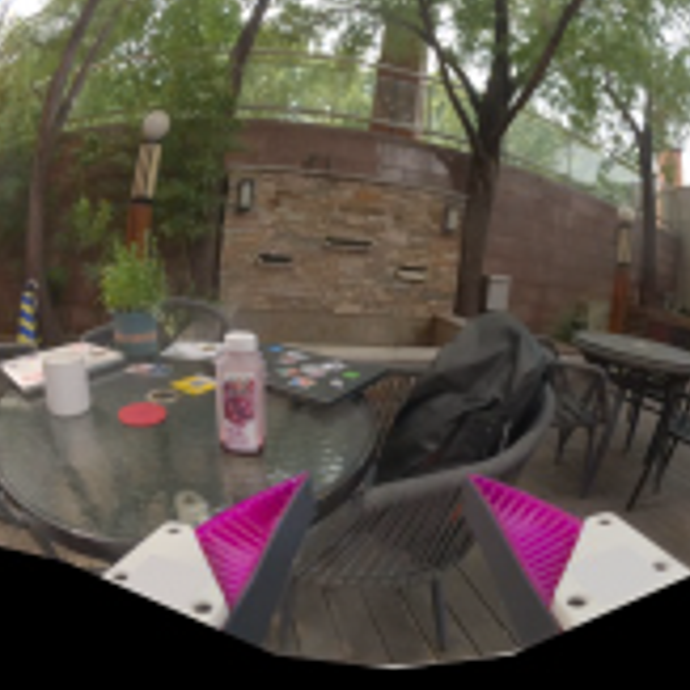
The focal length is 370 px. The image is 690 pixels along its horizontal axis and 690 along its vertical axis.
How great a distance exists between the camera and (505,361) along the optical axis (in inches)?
25.49

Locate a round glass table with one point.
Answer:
(112, 476)

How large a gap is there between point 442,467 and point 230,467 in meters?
0.394

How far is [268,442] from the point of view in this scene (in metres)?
0.494

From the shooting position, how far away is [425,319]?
154.41 inches

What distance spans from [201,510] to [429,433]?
0.458 meters

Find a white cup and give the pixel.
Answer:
[69,378]

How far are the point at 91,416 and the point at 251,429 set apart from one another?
0.294 metres

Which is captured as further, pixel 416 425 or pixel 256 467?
pixel 416 425

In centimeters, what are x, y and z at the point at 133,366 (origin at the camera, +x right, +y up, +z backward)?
(-48.3, -5.1, -73.6)

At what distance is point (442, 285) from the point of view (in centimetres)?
388.1

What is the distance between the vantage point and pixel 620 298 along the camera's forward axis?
11.249 feet

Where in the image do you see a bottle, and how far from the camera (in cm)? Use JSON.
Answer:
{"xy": [239, 391], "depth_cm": 45.1}

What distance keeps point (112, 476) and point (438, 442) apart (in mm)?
540

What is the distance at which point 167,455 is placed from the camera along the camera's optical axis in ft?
1.383

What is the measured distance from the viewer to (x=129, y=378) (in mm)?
665

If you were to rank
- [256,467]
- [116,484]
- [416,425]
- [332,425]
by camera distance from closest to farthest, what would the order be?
1. [116,484]
2. [256,467]
3. [332,425]
4. [416,425]

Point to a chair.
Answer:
(429,484)

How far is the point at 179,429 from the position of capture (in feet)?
1.625

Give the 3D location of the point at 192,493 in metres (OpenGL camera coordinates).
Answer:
(-0.171, -0.160, -0.356)

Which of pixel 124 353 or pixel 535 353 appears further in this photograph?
pixel 124 353
